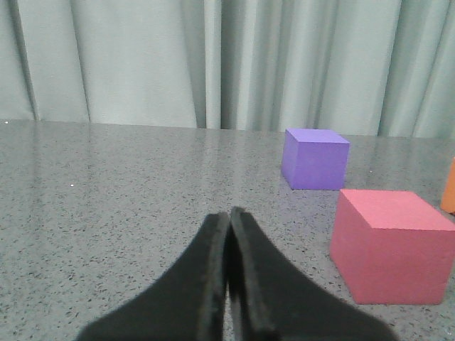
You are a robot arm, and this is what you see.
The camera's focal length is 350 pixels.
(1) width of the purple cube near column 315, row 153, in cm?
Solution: It measures about 8 cm.
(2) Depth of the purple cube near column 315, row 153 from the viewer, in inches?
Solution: Around 16 in.
